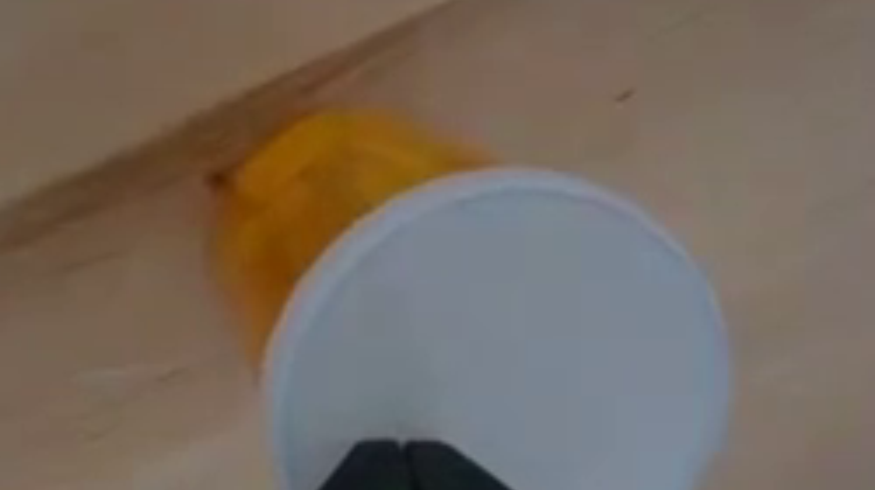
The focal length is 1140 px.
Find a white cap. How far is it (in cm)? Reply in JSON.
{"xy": [498, 327], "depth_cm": 10.7}
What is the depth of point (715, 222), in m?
0.172
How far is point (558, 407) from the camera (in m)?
0.110
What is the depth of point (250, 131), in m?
0.154
